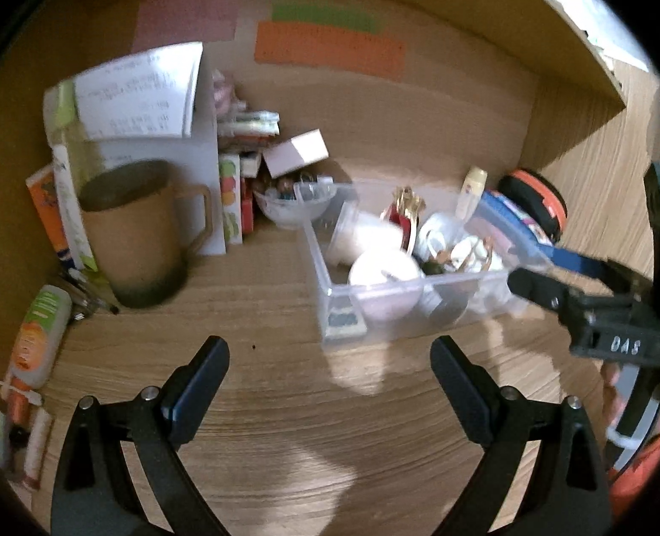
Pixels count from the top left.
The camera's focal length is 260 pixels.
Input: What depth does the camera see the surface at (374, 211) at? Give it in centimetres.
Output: Its depth is about 30.5 cm.
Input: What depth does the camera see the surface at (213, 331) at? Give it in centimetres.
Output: Estimated at 19.6 cm.
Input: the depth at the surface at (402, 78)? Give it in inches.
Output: Depth: 11.6 in.
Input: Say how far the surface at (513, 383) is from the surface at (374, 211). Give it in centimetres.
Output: I'd say 24.4 cm.
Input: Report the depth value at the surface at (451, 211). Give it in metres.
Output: Its depth is about 0.331 m.
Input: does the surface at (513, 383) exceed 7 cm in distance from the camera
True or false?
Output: true
